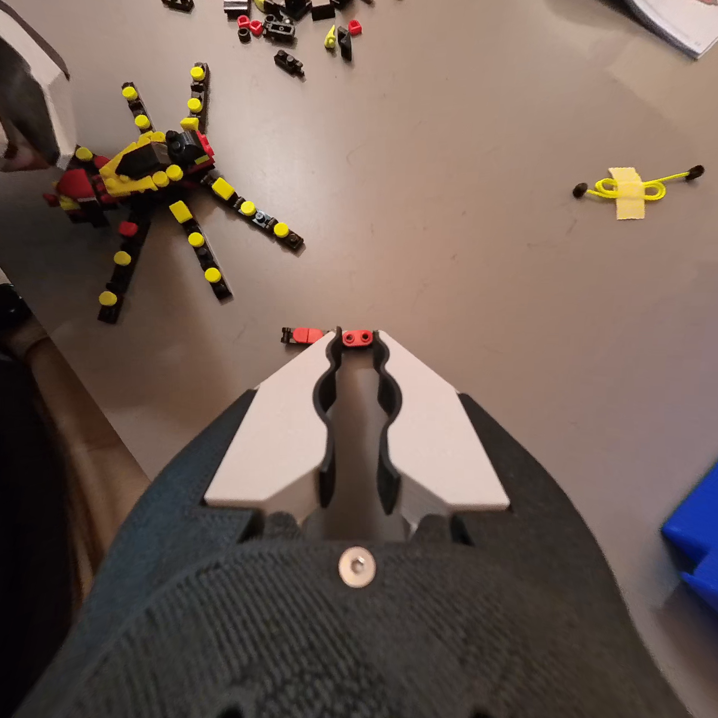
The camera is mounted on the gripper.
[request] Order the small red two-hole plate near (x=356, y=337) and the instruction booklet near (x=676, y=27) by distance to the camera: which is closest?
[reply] The small red two-hole plate
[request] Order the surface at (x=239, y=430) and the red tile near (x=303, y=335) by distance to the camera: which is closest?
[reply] The surface at (x=239, y=430)
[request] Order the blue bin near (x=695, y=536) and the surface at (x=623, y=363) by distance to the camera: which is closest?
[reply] The blue bin near (x=695, y=536)
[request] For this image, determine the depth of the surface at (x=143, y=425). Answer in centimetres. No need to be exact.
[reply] Approx. 16 cm
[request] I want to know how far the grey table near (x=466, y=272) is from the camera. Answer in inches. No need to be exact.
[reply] Approx. 7 in
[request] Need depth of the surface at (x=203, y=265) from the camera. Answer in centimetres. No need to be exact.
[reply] Approx. 17 cm
